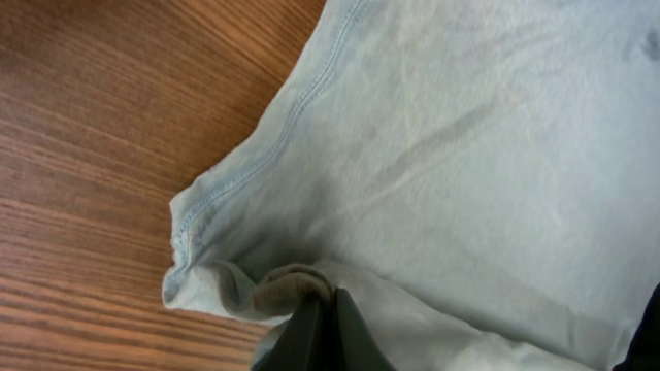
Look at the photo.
Work out how far the blue shirt seen at <464, 155> is from the camera's viewpoint.
Answer:
23.3 cm.
What's the distance to the spot at pixel <281, 224> from the camera position?
Answer:
17.8 cm.
Say how far the blue shirt seen at <464, 155> is from the spot at pixel <66, 249>.
Answer:
22.8 cm.
How distant is the spot at pixel <624, 346> from the spot at pixel <262, 121>?
Answer:
64.2 cm.
